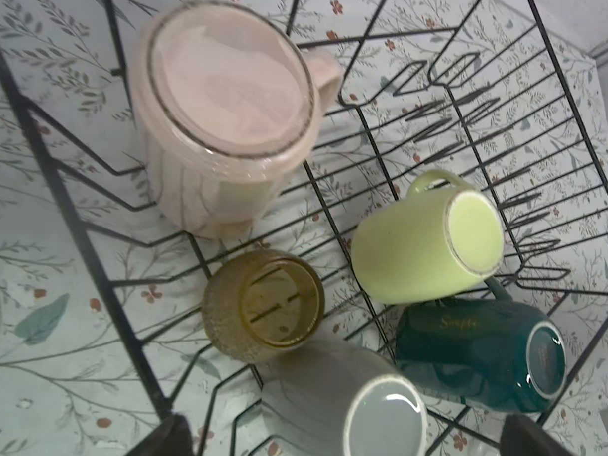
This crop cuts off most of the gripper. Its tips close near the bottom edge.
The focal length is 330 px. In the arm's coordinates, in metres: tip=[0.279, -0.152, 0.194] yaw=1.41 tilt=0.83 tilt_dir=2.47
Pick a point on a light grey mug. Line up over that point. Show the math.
Light grey mug: pixel (351, 428)
Spot straight below the gripper: (229, 368)
Gap right in the picture ≈ 0.036 m
Gap up in the picture ≈ -0.016 m
Picture right, in the arm's axes = (cos(yaw), sin(yaw)) = (cos(1.41), sin(1.41)) = (0.160, 0.987)
Picture up, in the arm's axes = (-sin(yaw), cos(yaw)) = (-0.987, 0.160)
Move = gap right × picture right + gap up × picture up = 0.036 × (0.160, 0.987) + (-0.016) × (-0.987, 0.160) = (0.022, 0.033) m
New position = tip + move = (0.279, -0.152) + (0.022, 0.033) = (0.301, -0.119) m
Distance to move = √(0.022² + 0.033²) = 0.040 m
Lined up already (within 0.02 m)? 0.040 ≥ 0.02, so no
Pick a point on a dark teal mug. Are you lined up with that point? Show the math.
Dark teal mug: pixel (475, 356)
Spot straight below the gripper: (229, 368)
Gap right in the picture ≈ 0.143 m
Gap up in the picture ≈ 0.009 m
Picture right, in the arm's axes = (cos(yaw), sin(yaw)) = (cos(1.41), sin(1.41)) = (0.160, 0.987)
Picture up, in the arm's axes = (-sin(yaw), cos(yaw)) = (-0.987, 0.160)
Move = gap right × picture right + gap up × picture up = 0.143 × (0.160, 0.987) + 0.009 × (-0.987, 0.160) = (0.014, 0.143) m
New position = tip + move = (0.279, -0.152) + (0.014, 0.143) = (0.293, -0.009) m
Distance to move = √(0.014² + 0.143²) = 0.144 m
Lined up (within 0.02 m)? 0.144 ≥ 0.02, so no
